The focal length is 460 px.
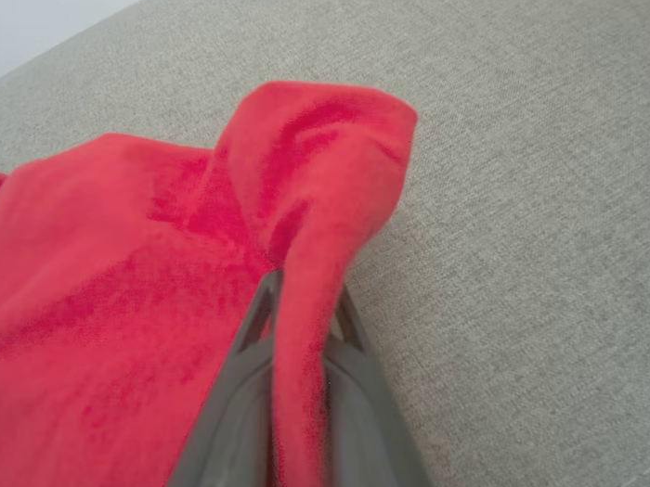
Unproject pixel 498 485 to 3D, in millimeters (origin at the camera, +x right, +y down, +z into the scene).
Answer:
(41, 58, 105)

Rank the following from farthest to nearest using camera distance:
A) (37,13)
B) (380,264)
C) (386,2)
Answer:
(37,13) → (386,2) → (380,264)

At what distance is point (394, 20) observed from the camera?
22.7 centimetres

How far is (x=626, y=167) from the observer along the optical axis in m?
0.148

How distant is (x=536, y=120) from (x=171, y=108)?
165 millimetres

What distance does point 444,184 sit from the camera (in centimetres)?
16.1

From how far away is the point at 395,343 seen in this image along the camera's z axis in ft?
0.434

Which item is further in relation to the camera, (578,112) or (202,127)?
(202,127)

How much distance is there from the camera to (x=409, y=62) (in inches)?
8.02

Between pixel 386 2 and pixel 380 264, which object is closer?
pixel 380 264

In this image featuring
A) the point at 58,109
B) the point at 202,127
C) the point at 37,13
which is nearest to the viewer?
the point at 202,127

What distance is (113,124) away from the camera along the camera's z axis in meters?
0.234

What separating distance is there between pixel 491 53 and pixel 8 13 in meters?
0.571

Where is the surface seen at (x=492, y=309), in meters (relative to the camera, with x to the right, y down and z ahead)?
(0.049, 0.019, 0.132)

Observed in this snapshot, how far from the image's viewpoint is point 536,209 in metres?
0.147

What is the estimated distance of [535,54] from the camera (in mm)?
188

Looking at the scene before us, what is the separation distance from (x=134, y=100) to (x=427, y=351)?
204mm

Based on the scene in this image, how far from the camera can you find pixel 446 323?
133 millimetres

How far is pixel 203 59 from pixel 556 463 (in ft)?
0.799

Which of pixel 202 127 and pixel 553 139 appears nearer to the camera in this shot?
pixel 553 139

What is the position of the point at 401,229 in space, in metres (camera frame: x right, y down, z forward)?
(0.026, -0.005, 0.154)

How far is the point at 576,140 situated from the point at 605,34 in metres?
0.061

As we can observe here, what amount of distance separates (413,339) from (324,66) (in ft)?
0.466
